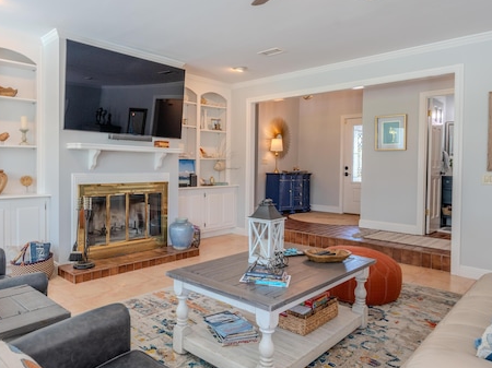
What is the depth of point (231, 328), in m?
2.207
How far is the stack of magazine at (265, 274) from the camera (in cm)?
212.4
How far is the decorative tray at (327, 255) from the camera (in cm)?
252.9
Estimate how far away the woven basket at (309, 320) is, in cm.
231.4
